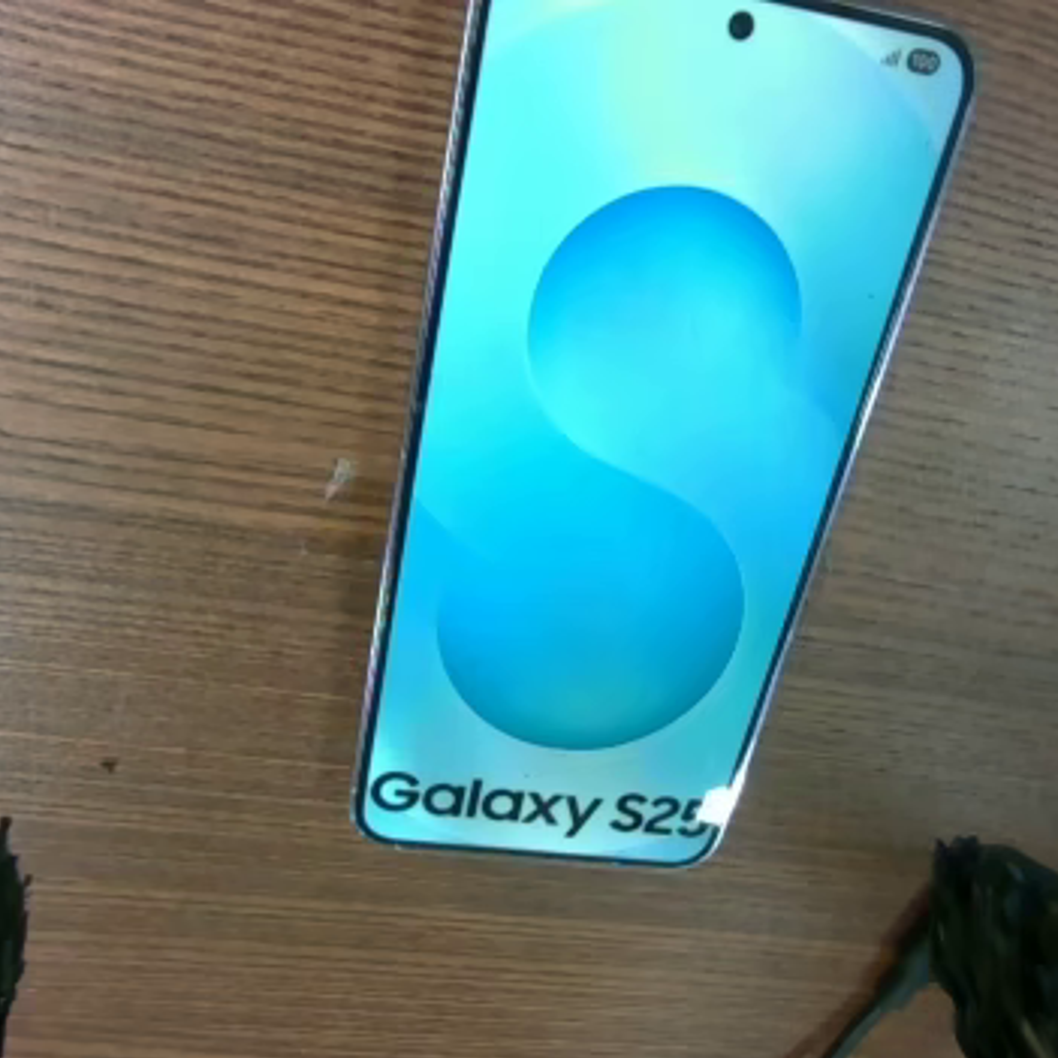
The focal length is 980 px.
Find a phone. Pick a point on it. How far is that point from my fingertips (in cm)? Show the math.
Where the fingertips would meet: pixel (486, 891), depth ≈ 9.5 cm
Phone: pixel (706, 140), depth ≈ 13.3 cm
Forward = object depth - fingertip depth = 13.3 - 9.5 = 3.8 cm
Right of the fingertips ≈ 3.0 cm
Down from the fingertips ≈ -8.9 cm
Distance = √(forward² + right² + down²) = √(3.8² + 3.0² + (-8.9)²) = 10.1 cm
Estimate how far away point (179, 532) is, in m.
0.158
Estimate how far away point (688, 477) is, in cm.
15.4
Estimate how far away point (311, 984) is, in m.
0.202
